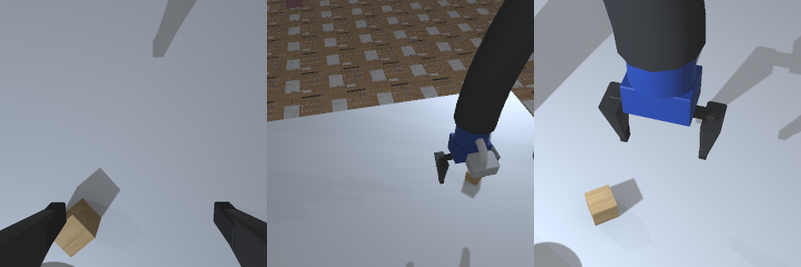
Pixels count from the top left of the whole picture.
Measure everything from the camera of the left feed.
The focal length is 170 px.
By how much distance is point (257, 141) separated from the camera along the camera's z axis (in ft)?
0.578

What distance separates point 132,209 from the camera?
0.186m

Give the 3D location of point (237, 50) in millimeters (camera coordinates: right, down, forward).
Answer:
(101, -80, 165)

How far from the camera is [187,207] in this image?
185 mm

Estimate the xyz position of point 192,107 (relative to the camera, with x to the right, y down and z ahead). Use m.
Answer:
(0.059, -0.026, 0.172)

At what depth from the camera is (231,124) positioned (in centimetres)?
17.4

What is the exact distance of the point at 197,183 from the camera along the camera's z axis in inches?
7.16

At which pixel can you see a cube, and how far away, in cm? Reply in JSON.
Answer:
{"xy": [78, 228], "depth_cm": 15.6}

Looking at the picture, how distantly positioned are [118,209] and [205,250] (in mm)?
108

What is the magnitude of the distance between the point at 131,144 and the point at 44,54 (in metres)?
0.120

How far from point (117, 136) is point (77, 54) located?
0.088 m

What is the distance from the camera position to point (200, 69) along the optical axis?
167 mm

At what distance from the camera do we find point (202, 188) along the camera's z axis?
0.183 meters

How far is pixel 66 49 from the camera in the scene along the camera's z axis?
16.5cm
